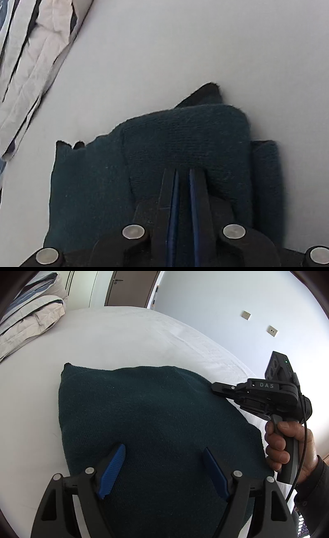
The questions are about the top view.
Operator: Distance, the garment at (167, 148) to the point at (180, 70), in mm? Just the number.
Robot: 85
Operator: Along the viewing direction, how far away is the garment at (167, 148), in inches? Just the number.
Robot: 5.9
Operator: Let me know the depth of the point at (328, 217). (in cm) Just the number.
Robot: 9.4
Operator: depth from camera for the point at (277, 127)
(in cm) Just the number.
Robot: 12.8
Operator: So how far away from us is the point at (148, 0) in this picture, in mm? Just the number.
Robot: 313
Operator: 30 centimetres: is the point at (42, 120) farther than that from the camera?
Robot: yes
